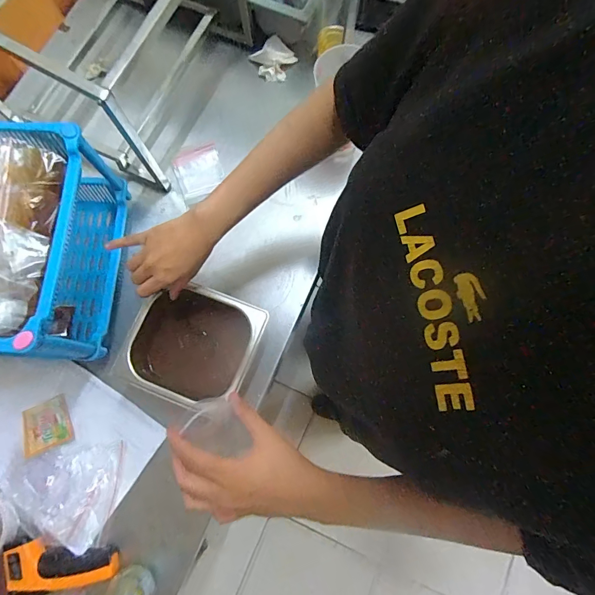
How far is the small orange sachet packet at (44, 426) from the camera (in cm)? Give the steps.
Edges: (22, 436), (70, 417)
True size ≈ 8.0 cm
Size in the image = √((70 − 22)² + (436 − 417)²) = 52 px
Focal length ≈ 370 px
Distance from the camera = focal length × true size ÷ size in the image = 370 × 8.0 ÷ 52 = 56.9 cm
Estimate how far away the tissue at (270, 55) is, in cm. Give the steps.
Edges: (258, 50), (284, 81)
True size ≈ 8.0 cm
Size in the image = √((284 − 258)² + (81 − 50)²) = 40 px
Distance from the camera = focal length × true size ÷ size in the image = 370 × 8.0 ÷ 40 = 74.0 cm
